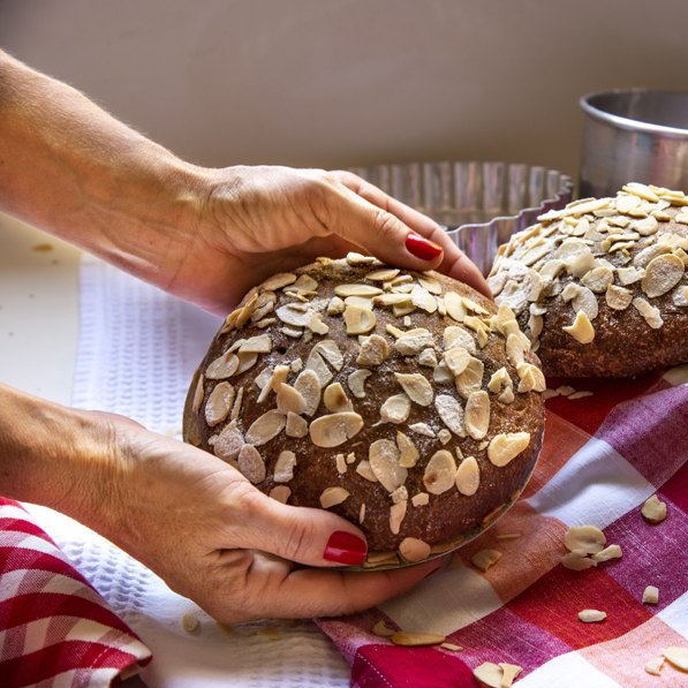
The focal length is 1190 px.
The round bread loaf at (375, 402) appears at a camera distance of 54.0 centimetres.
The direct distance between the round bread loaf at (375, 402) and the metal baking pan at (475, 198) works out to 52.1 centimetres.
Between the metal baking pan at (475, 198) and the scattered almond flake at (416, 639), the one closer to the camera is the scattered almond flake.
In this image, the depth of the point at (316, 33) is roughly 96.7 centimetres.
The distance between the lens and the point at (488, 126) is 104.5 centimetres.
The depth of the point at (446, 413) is 54.2 centimetres.
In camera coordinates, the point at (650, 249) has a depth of 63.0 centimetres.
